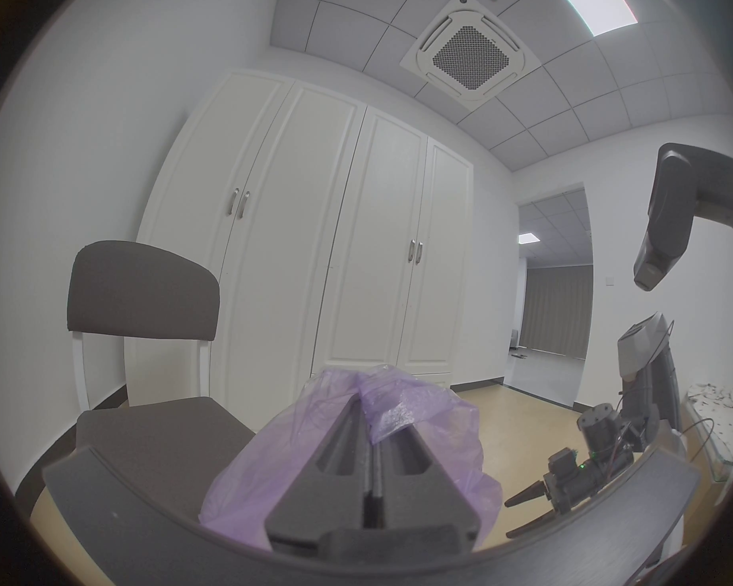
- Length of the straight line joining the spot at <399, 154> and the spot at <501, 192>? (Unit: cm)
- 204.9 centimetres
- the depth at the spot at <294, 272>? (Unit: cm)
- 76.6 centimetres
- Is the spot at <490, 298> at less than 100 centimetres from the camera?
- nope
